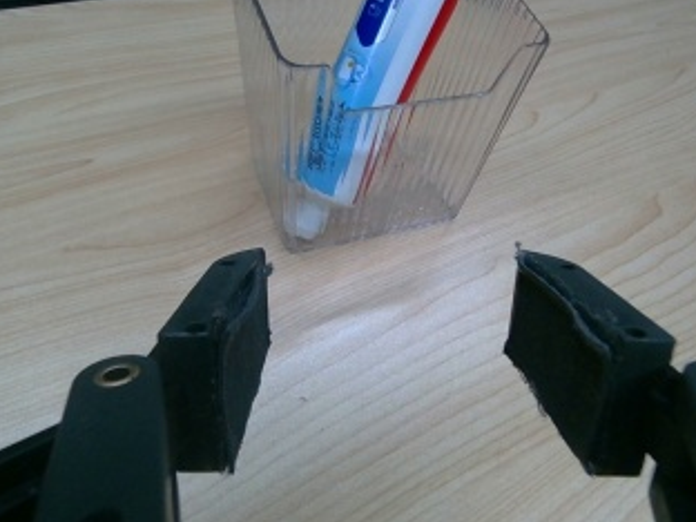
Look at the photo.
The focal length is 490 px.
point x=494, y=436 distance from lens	200mm.
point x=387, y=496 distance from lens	182mm.
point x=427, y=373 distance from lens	213mm.
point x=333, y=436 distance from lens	192mm.
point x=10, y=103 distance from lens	282mm.
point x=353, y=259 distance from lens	245mm.
